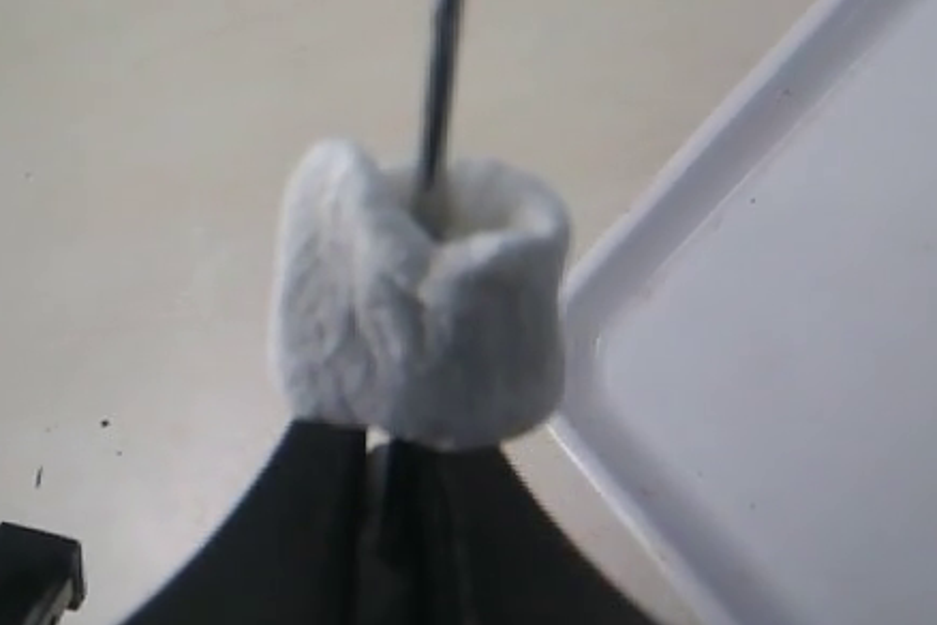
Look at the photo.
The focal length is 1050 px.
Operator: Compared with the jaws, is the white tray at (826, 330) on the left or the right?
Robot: right
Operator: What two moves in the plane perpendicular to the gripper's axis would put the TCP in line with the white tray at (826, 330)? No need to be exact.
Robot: 0.11 m to the right, 0.06 m down
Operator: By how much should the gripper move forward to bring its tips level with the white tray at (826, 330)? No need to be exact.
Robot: 0.14 m
